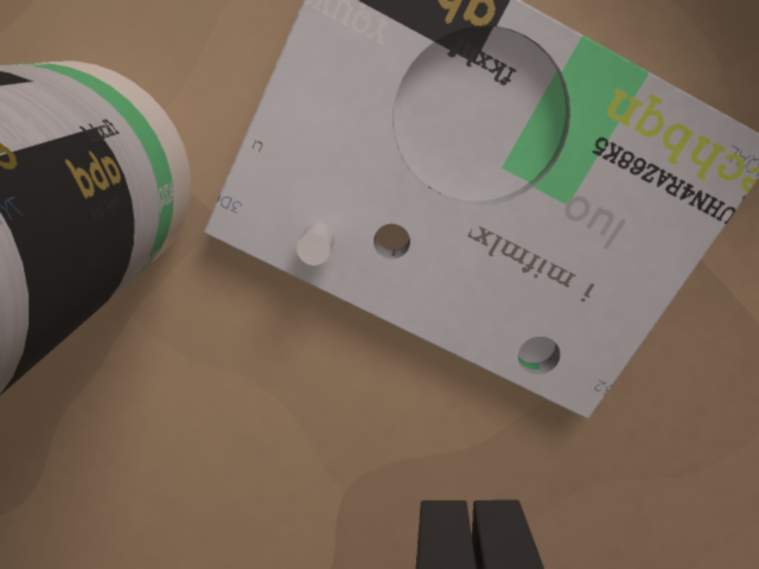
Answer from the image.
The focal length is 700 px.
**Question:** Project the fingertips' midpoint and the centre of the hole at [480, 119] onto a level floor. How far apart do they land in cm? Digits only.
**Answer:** 4.4

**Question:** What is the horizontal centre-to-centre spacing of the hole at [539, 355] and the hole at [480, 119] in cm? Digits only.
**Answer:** 6.8

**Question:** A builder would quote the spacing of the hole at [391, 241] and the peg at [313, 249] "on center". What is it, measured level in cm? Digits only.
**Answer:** 2.0

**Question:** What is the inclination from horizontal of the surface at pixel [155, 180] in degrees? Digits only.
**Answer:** 90

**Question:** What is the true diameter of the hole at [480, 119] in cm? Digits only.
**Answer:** 4.4

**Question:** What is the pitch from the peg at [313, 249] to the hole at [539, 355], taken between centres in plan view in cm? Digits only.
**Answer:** 7.0

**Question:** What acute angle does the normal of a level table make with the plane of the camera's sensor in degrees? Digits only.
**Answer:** 70

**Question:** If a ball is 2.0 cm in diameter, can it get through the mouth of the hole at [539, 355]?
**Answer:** No

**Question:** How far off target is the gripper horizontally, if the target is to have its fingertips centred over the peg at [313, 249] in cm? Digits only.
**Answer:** 3.5

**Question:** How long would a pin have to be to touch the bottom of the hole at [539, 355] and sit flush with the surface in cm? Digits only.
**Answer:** 0.7

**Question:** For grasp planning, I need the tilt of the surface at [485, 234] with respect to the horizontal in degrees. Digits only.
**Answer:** 0

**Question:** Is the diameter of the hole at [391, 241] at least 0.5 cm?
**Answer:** Yes

